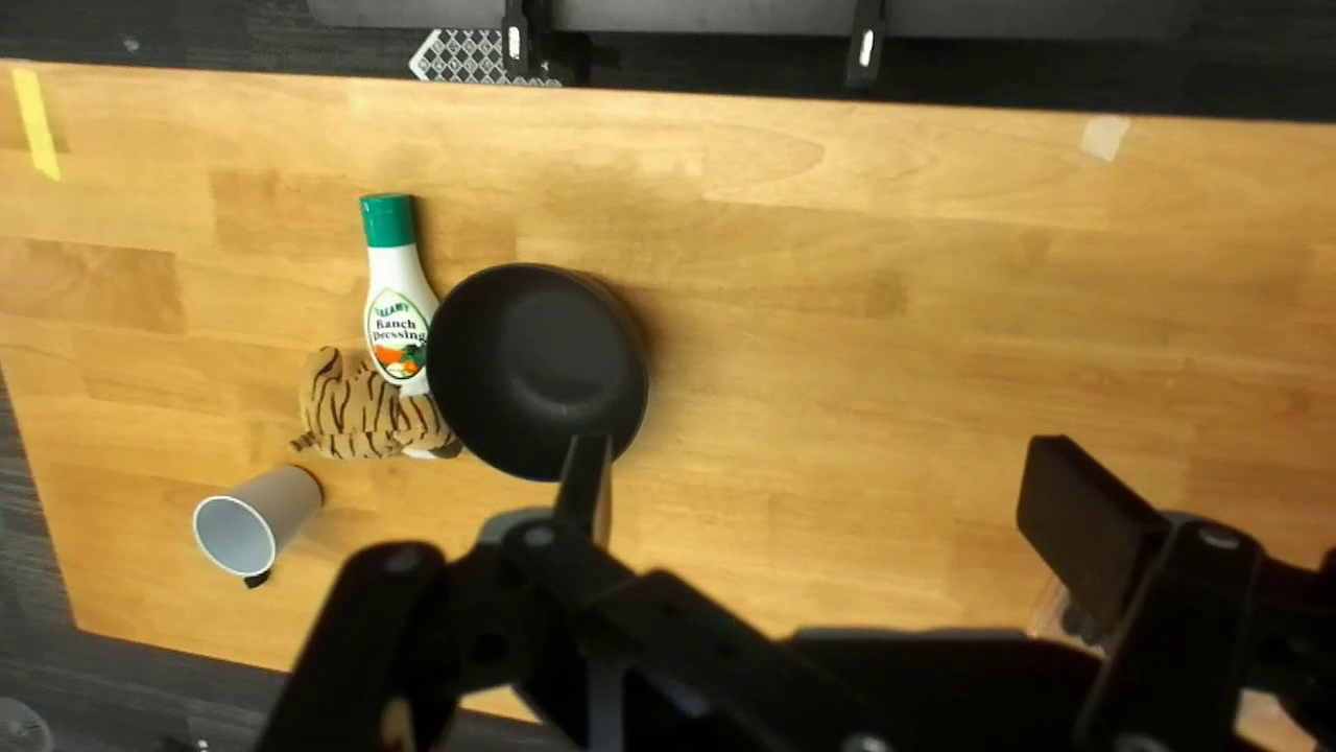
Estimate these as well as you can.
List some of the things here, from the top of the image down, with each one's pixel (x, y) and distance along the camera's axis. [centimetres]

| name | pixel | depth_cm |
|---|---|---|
| ranch dressing bottle | [401, 304] | 59.0 |
| black bowl | [524, 360] | 62.3 |
| tiger plush toy | [347, 408] | 59.1 |
| white cup | [242, 530] | 68.2 |

